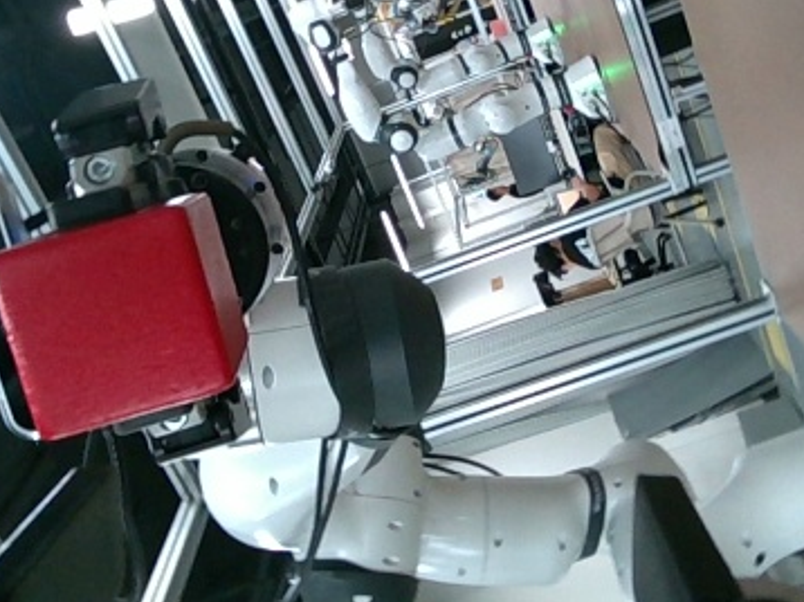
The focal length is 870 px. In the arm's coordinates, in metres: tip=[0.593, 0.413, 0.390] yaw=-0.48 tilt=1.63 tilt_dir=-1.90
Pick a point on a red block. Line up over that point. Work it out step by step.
Red block: pixel (120, 315)
Spot straight below the gripper: right of the picture
Gap right in the picture ≈ -0.015 m
Gap up in the picture ≈ -0.118 m
Picture right, in the arm's axes = (cos(yaw), sin(yaw)) = (cos(-0.48), sin(-0.48)) = (0.887, -0.462)
Picture up, in the arm's axes = (-sin(yaw), cos(yaw)) = (0.462, 0.887)
Move = gap right × picture right + gap up × picture up = -0.015 × (0.887, -0.462) + (-0.118) × (0.462, 0.887) = (-0.068, -0.098) m
New position = tip + move = (0.593, 0.413) + (-0.068, -0.098) = (0.525, 0.315) m
Distance to move = √((-0.068)² + (-0.098)²) = 0.119 m
Already lined up (within 0.02 m)? 0.119 ≥ 0.02, so no
